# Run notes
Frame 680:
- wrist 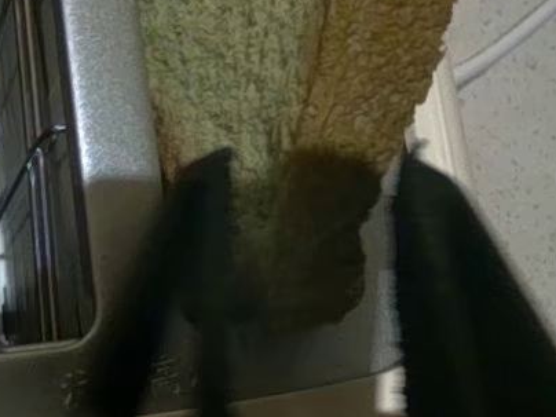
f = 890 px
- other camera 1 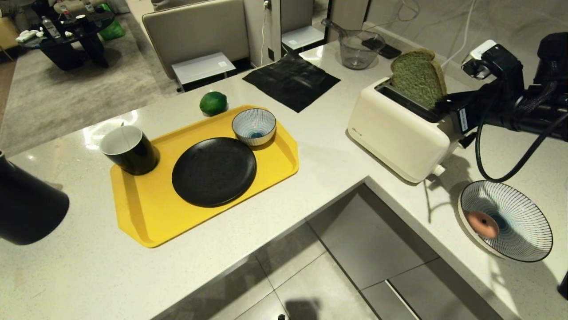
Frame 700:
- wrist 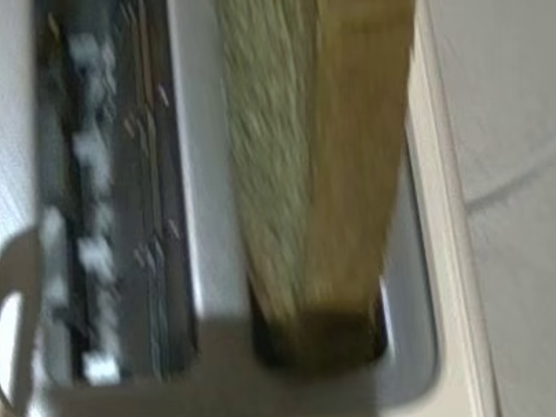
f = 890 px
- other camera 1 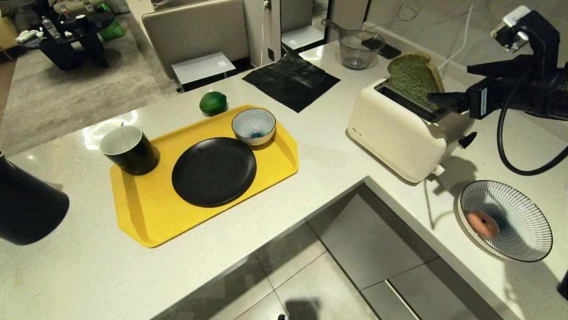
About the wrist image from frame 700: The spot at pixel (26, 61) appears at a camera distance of 20 cm.
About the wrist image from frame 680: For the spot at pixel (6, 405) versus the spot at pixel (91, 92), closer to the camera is the spot at pixel (6, 405).
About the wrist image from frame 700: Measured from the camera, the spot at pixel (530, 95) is 46 cm away.
